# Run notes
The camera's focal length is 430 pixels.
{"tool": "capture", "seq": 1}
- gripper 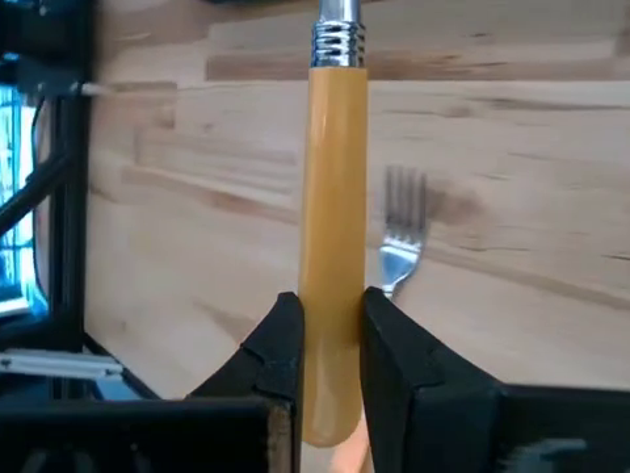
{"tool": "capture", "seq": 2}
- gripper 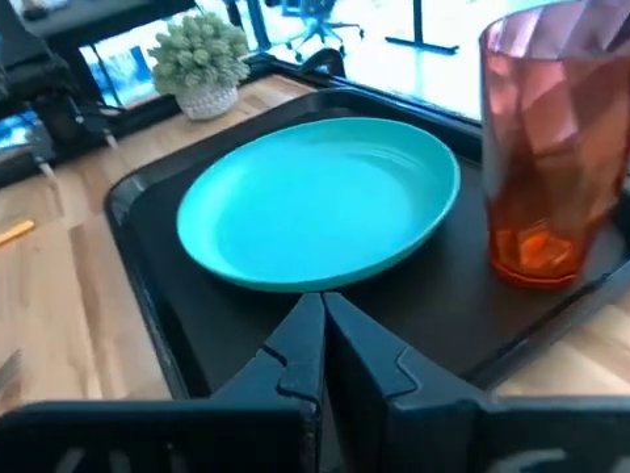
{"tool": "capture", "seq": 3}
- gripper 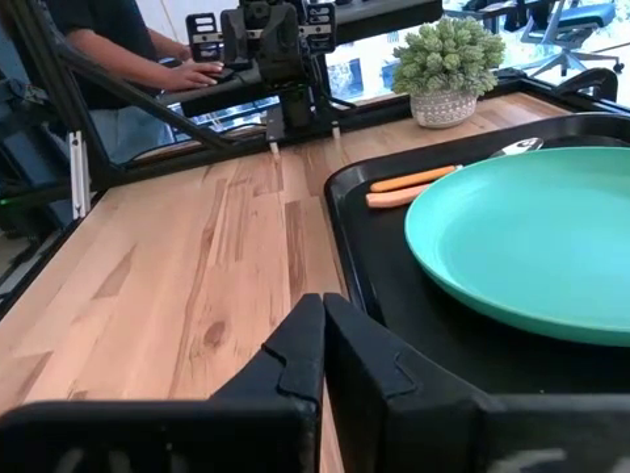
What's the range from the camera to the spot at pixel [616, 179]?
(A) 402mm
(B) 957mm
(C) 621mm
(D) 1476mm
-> A
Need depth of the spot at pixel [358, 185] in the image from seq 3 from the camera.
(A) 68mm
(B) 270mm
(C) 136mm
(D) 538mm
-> D
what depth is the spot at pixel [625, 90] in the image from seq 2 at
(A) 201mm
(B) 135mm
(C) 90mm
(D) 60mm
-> A
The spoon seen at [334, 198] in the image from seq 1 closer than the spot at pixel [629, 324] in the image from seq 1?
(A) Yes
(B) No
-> A
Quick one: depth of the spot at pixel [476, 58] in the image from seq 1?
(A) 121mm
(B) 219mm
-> B
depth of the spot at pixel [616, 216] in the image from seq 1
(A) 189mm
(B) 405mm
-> A
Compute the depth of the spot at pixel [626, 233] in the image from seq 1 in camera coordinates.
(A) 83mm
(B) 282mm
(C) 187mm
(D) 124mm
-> C
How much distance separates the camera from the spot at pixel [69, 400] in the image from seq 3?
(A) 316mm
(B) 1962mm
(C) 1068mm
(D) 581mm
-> A
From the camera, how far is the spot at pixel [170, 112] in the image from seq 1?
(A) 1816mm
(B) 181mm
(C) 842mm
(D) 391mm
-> D
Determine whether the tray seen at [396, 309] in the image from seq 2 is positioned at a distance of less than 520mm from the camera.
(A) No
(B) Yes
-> B
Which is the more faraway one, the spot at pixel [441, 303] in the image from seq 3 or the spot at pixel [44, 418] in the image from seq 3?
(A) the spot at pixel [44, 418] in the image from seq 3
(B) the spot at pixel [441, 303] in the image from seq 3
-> B
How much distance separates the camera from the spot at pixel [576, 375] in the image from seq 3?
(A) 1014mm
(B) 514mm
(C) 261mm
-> C
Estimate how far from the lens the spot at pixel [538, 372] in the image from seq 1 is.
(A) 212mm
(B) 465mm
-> A
